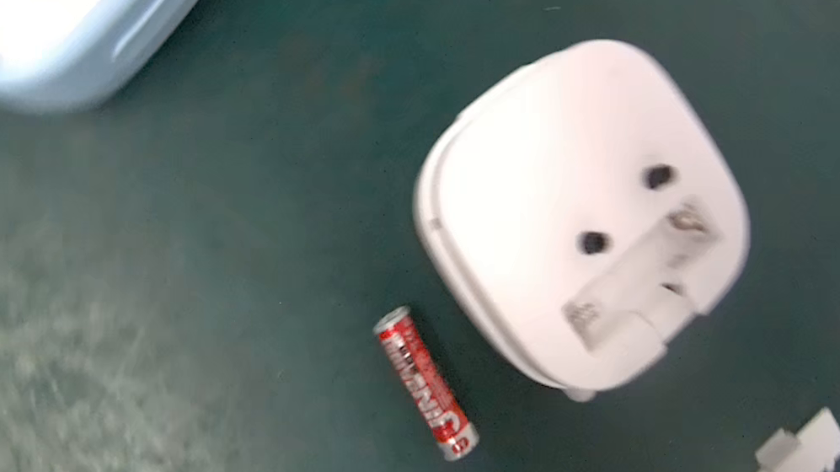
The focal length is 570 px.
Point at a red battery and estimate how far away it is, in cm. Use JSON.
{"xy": [445, 415], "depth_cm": 19.4}
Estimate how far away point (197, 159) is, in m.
0.190
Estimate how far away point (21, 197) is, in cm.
17.9
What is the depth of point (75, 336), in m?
0.177
